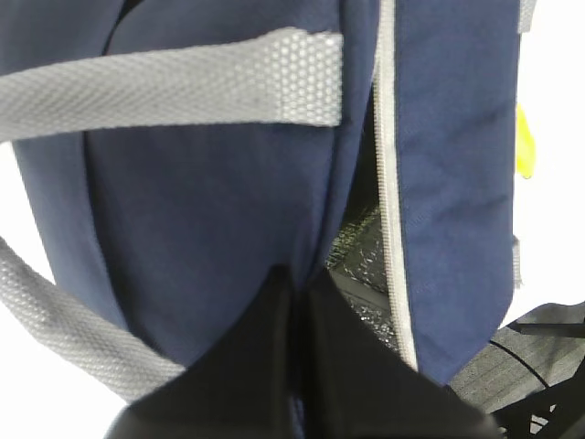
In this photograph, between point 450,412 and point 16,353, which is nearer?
point 450,412

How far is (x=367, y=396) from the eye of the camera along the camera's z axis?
2.45 inches

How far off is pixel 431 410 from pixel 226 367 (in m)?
0.031

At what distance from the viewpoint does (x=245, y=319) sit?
3.44 inches

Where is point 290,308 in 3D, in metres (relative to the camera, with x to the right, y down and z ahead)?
(-0.001, 0.023, 0.098)

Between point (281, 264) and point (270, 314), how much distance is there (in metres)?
0.023

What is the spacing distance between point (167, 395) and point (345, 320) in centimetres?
3.9

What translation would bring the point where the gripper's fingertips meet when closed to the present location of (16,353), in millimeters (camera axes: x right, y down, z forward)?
(-193, 71, 193)

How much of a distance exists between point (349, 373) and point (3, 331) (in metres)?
0.321

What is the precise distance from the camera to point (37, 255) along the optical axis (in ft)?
1.012

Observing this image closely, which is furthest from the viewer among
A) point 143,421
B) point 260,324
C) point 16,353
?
point 16,353

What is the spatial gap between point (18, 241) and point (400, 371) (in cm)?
30.8

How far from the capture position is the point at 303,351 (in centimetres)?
10.2

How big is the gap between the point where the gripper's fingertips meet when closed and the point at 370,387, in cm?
5.6

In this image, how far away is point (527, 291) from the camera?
0.431 meters

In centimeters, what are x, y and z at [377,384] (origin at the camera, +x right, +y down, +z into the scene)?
(1.2, 2.6, 6.6)

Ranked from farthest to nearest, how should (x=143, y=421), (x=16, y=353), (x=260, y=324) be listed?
(x=16, y=353), (x=260, y=324), (x=143, y=421)

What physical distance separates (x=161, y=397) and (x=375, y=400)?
0.029 metres

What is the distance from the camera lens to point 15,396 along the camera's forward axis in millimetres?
317

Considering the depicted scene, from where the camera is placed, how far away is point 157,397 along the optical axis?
6.0 cm

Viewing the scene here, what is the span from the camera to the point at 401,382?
6.7 centimetres

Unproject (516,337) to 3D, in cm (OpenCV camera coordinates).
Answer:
(73.8, 43.9, 149.3)

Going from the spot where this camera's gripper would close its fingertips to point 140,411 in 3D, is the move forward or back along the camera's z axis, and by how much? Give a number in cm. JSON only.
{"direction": "back", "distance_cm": 6.4}

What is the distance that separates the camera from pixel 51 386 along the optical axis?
0.324 metres

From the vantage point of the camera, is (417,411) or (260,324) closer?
(417,411)
